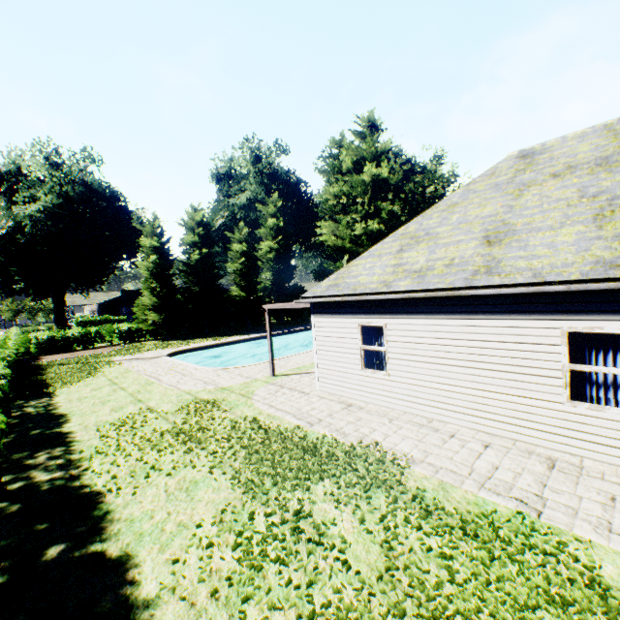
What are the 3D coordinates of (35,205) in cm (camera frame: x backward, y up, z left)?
(-3266, 1097, 2893)

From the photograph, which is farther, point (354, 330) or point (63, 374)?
point (63, 374)

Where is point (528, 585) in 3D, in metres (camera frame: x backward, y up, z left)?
(-3.56, -3.17, -2.51)

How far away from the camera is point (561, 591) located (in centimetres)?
349

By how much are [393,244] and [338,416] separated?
578 cm

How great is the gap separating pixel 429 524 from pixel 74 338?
32.5 m

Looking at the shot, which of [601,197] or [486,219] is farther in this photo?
[486,219]

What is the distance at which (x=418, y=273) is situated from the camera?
331 inches

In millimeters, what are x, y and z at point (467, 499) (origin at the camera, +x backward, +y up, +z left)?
(-5105, -3119, -2593)

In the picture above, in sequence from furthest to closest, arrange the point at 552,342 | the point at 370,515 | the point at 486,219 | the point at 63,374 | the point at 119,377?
1. the point at 63,374
2. the point at 119,377
3. the point at 486,219
4. the point at 552,342
5. the point at 370,515

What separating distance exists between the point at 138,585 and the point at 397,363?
23.1 feet

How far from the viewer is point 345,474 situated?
5.97m

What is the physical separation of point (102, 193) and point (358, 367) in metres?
47.3

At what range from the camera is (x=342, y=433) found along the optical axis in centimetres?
778

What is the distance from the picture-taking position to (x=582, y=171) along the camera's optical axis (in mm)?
7863

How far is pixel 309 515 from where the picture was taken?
4957 millimetres

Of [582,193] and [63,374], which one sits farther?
[63,374]

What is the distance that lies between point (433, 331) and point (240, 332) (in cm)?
2630

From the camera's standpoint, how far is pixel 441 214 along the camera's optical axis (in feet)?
33.3

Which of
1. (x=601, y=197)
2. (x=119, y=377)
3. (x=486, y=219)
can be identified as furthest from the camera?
(x=119, y=377)

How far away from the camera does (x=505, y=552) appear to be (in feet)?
13.3

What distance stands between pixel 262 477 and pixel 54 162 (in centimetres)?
4306

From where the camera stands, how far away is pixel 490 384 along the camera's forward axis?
7.11 m
